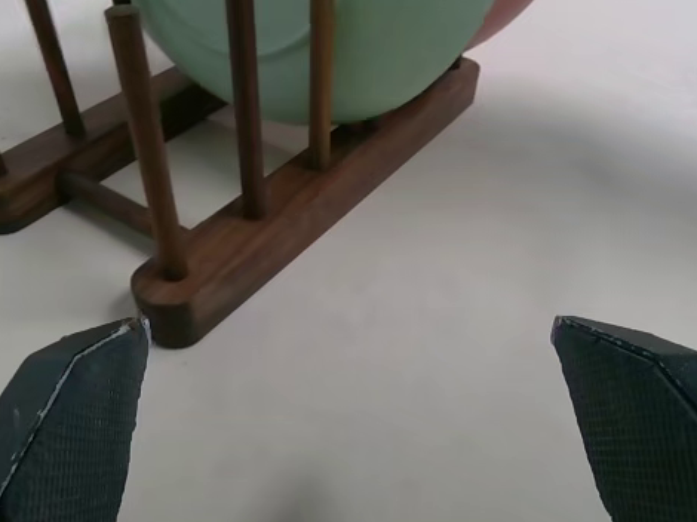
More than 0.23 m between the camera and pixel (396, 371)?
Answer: No
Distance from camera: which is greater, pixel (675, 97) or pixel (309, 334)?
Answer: Pixel (675, 97)
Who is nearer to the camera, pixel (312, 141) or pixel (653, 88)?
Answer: Pixel (312, 141)
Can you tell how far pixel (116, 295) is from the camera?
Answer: 0.192 m
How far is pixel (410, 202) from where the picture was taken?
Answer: 0.239 m
